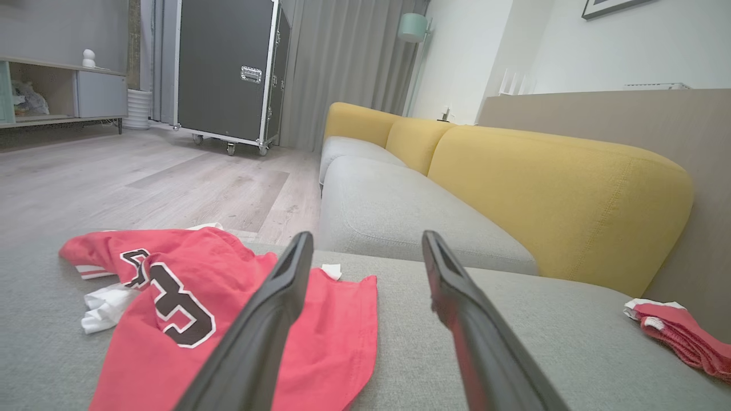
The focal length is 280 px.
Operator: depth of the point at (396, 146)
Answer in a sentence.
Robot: The point at (396, 146) sits about 2.4 m away.
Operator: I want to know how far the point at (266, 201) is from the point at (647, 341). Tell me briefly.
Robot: 1.6 m or so.
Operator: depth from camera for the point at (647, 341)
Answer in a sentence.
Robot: It's about 0.4 m away.
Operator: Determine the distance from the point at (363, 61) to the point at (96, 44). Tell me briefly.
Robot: Somewhere around 2.5 m.
